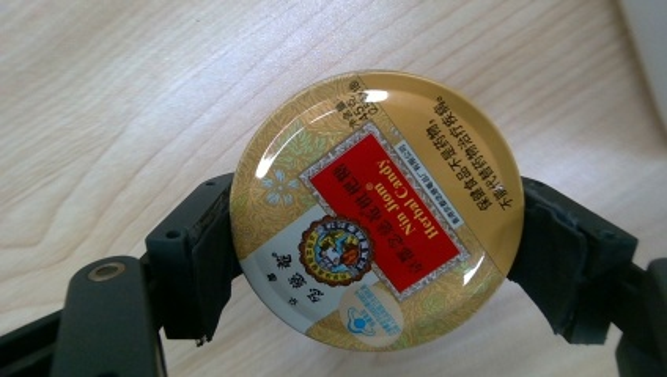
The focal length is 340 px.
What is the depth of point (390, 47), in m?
0.114
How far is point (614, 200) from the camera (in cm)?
12.7
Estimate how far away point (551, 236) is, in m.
0.070
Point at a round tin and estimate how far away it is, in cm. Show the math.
Location: (378, 192)
Edge pixels: (274, 312), (477, 110)
Size in pixels = sqrt((477 - 274)^2 + (312 - 110)^2) = 286 px
Real size ≈ 6.0 cm
Depth = focal length * real size / size in pixels = 340 * 6.0 / 286 = 7.1 cm
